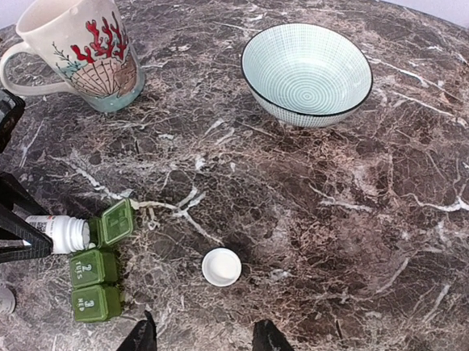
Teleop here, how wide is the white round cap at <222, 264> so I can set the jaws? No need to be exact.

3 centimetres

